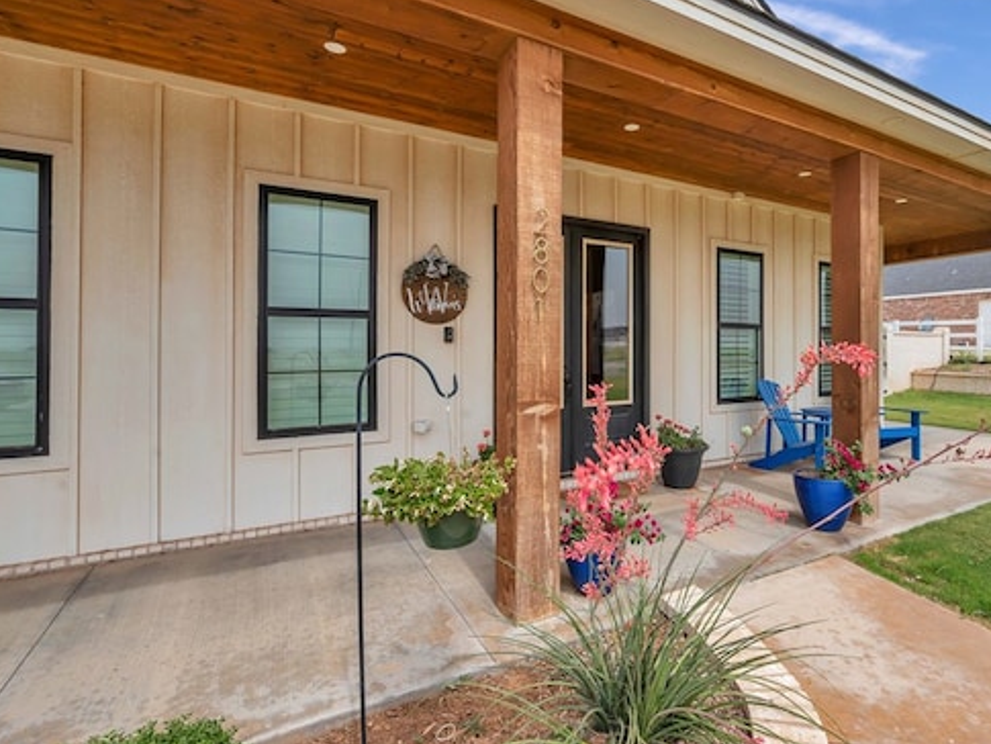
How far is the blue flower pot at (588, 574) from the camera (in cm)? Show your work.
Opposite edges: (572, 557), (584, 595)
Real size ≈ 19.8 cm
Size in the image = √((584 − 572)² + (595 − 557)²) = 40 px
Focal length ≈ 520 px
Depth = focal length × real size ÷ size in the image = 520 × 19.8 ÷ 40 = 257.4 cm
